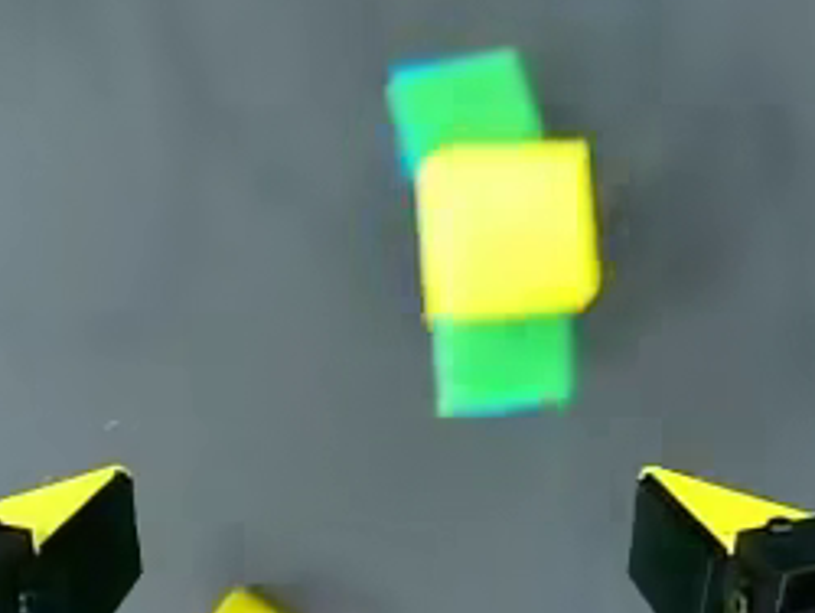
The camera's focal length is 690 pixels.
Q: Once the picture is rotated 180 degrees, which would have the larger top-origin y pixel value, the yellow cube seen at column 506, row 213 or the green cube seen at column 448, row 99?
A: the green cube
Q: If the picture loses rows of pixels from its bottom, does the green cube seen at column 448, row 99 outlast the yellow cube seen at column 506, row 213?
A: yes
